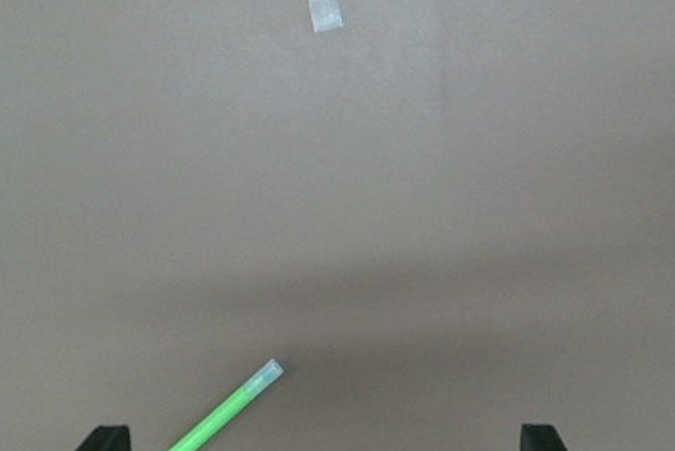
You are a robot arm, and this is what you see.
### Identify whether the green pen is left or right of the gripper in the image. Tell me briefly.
My answer: left.

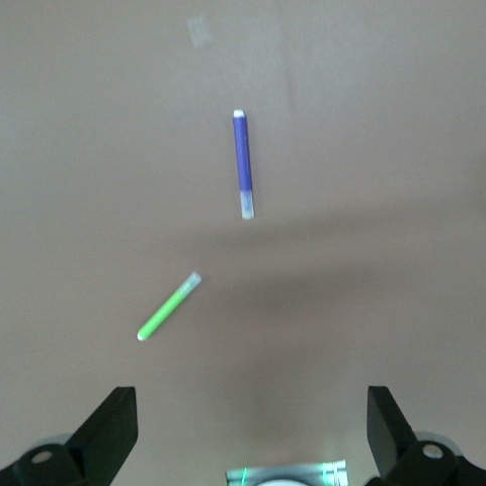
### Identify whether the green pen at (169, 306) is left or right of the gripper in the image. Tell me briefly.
My answer: left.

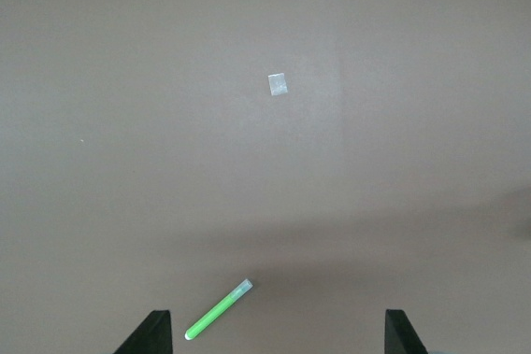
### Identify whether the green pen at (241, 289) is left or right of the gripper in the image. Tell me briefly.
My answer: left.

